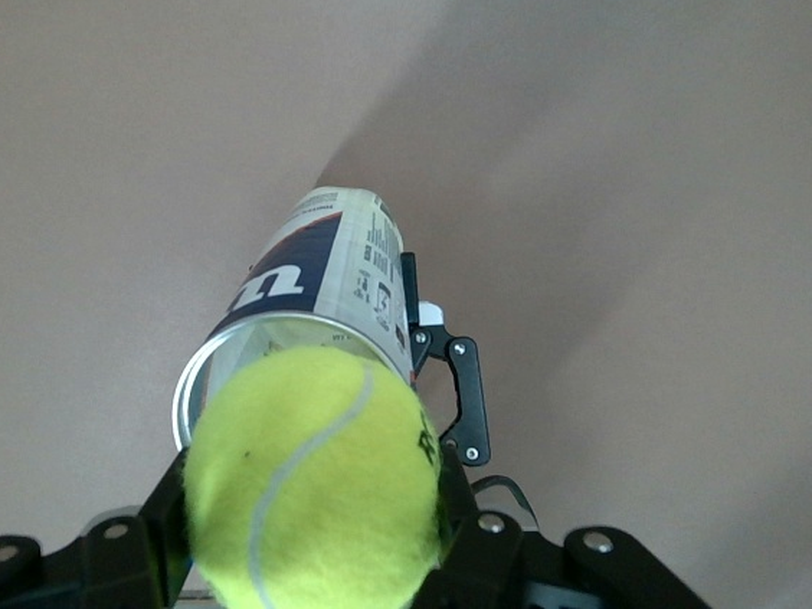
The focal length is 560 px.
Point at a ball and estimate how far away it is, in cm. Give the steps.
Position in the image: (314, 457)
Edges: (185, 477), (438, 477)
Size in pixels = 438 − 185 = 253 px
Real size ≈ 5.9 cm
Depth = focal length × real size ÷ size in pixels = 560 × 5.9 ÷ 253 = 13.1 cm
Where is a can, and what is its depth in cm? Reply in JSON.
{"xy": [324, 285], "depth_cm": 17.6}
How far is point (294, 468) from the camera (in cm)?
11.9
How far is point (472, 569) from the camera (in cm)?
9.4
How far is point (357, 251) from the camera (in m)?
0.211
